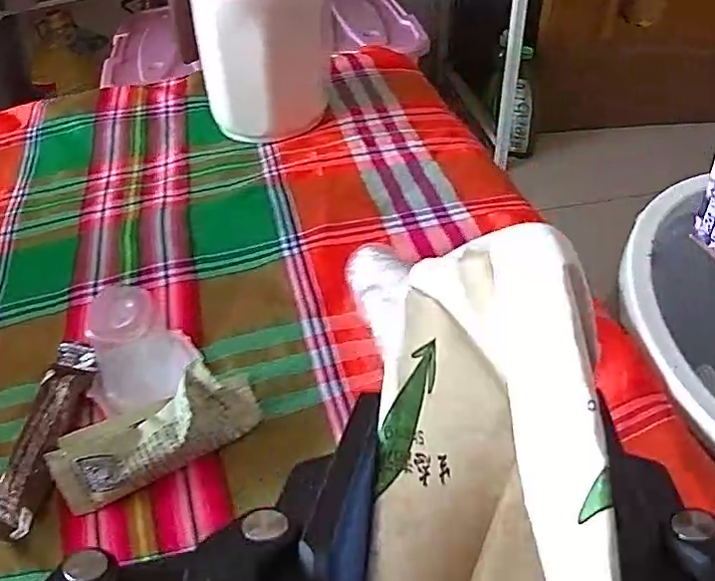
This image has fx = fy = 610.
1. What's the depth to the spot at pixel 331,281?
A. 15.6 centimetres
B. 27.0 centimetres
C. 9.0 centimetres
B.
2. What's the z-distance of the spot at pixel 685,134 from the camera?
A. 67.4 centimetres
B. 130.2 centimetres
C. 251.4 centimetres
B.
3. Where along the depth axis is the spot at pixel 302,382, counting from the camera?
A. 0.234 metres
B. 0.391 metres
A.
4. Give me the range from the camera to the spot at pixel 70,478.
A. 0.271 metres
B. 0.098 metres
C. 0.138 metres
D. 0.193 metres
D.
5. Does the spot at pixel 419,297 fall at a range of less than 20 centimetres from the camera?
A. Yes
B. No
A.
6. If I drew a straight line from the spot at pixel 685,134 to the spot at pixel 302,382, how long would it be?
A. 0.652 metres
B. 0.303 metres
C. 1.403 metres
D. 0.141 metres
C.
